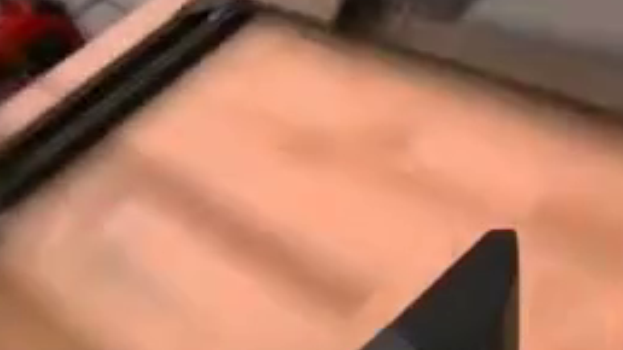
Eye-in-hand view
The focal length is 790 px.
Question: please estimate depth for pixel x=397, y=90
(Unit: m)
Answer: 0.668

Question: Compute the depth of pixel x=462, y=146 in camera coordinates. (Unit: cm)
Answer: 59.4

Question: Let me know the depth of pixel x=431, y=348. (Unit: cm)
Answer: 7.0

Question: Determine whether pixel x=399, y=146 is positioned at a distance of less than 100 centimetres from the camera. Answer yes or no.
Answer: yes

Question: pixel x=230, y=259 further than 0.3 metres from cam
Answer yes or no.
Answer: yes

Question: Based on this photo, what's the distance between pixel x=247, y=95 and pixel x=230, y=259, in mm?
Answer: 192

